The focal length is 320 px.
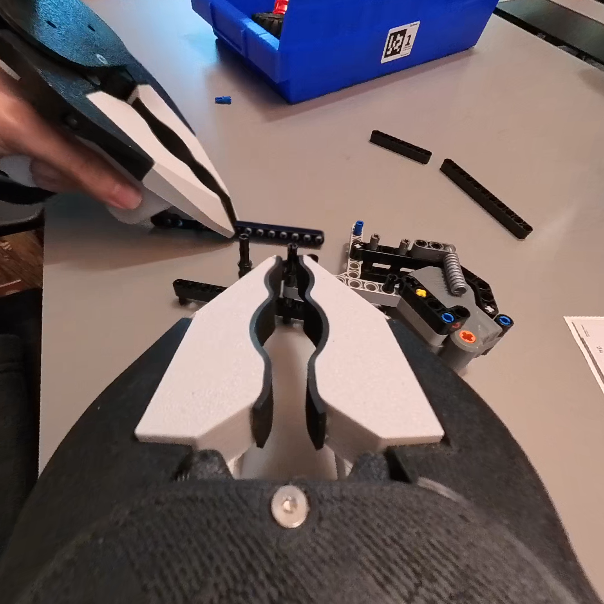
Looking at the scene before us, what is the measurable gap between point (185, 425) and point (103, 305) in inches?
6.21

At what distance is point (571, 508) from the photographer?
0.492 ft

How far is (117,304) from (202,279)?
0.171ft

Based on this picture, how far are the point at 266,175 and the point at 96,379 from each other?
7.33 inches

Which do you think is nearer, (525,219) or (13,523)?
(13,523)

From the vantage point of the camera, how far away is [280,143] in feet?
0.894

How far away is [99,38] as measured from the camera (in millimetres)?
162

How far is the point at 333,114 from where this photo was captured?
298 mm

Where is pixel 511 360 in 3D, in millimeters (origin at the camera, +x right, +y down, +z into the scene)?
(116, 31, 183)

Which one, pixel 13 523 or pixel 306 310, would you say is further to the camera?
pixel 13 523

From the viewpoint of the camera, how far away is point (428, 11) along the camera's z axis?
299mm

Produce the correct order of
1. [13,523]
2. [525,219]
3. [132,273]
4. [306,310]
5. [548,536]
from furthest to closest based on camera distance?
[525,219] → [132,273] → [13,523] → [306,310] → [548,536]

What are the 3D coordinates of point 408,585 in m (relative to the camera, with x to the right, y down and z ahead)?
(0.014, 0.037, 0.045)

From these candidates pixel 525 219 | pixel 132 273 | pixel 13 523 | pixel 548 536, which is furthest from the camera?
pixel 525 219

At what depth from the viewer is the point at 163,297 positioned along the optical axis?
0.631 ft

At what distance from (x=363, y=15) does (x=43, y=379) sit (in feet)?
1.189

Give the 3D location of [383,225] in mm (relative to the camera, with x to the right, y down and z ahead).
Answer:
(58, -57, 230)

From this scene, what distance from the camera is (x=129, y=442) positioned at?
0.062m

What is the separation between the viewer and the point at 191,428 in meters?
0.065

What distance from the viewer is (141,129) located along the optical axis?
0.530 feet

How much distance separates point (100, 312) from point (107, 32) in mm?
164

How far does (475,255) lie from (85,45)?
0.258 metres
